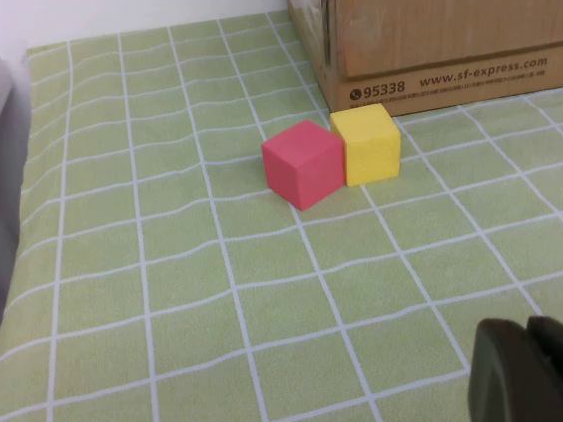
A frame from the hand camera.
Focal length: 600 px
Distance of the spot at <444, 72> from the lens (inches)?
16.8 inches
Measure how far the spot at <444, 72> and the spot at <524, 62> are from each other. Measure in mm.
61 millimetres
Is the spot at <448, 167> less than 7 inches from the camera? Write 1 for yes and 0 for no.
0
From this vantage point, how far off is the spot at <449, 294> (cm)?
31.9 centimetres
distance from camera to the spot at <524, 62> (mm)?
435 millimetres
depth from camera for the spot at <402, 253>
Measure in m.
0.344 metres
